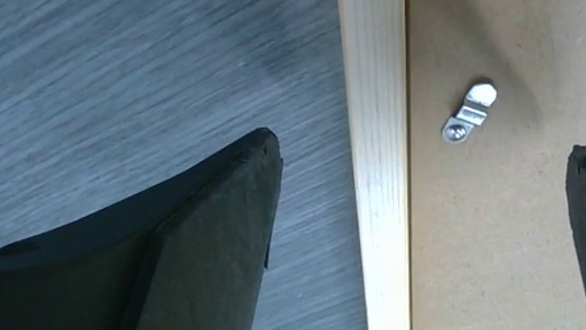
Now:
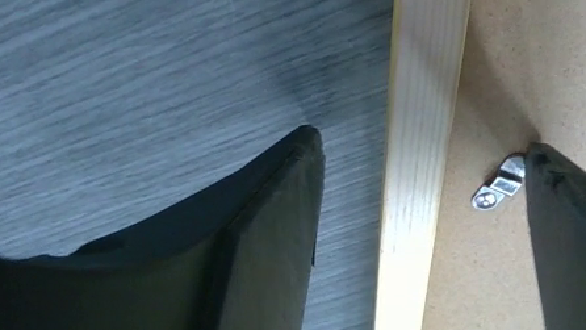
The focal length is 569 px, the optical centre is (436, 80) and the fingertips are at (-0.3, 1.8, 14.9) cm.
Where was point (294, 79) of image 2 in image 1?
[266, 64]
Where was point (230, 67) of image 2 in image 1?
[207, 58]
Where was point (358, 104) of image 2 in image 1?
[327, 82]
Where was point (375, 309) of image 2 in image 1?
[364, 283]
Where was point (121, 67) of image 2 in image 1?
[108, 69]
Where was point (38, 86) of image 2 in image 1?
[37, 93]
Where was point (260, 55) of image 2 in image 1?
[232, 45]
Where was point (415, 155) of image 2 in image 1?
[376, 124]
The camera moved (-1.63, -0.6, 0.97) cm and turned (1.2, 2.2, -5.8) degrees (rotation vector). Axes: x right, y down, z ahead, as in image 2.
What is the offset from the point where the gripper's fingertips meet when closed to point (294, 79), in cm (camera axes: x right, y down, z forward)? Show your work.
In image 1: (266, 64)
Lens distortion: small
With the camera's turn undone = (266, 64) rotated by (-1.2, -2.2, 5.8) degrees = (244, 57)
Shift in x = 244 − 294 = -50 px
Pixels from centre = 244 − 436 = -192 px
Depth = (focal length × move right − pixels from centre × move ahead) / shift = (569 × (-1.63) − (-192) × 0.97) / (-50) = (-927.47 − (-186.24)) / (-50) = -741.23 / (-50) = 14.8 cm
Right of the camera = (x − centre x) × depth / focal length = (294 − 436) × 14.8 / 569 = -3.7 cm
Down from the camera = (y − centre y) × depth / focal length = (79 − 80) × 14.8 / 569 = 0.0 cm
Offset = (right, down, depth) − fingertips = (-3.7, 0.0, 14.8) − (-0.3, 1.8, 14.9) = (-3.4, -1.8, -0.1) cm
Between the fingers? maybe
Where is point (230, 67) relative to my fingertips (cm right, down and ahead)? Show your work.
In image 1: (207, 58)
Lens distortion: small
With the camera's turn undone = (207, 58) rotated by (-1.2, -2.2, 5.8) degrees = (184, 45)
Shift in x = 184 − 230 = -46 px
Pixels from centre = 184 − 436 = -252 px
Depth = (focal length × move right − pixels from centre × move ahead) / shift = (569 × (-1.63) − (-252) × 0.97) / (-46) = (-927.47 − (-244.44)) / (-46) = -683.03 / (-46) = 14.8 cm
Right of the camera = (x − centre x) × depth / focal length = (230 − 436) × 14.8 / 569 = -5.4 cm
Down from the camera = (y − centre y) × depth / focal length = (67 − 80) × 14.8 / 569 = -0.3 cm
Offset = (right, down, depth) − fingertips = (-5.4, -0.3, 14.8) − (-0.3, 1.8, 14.9) = (-5.1, -2.1, -0.1) cm
Between the fingers? no
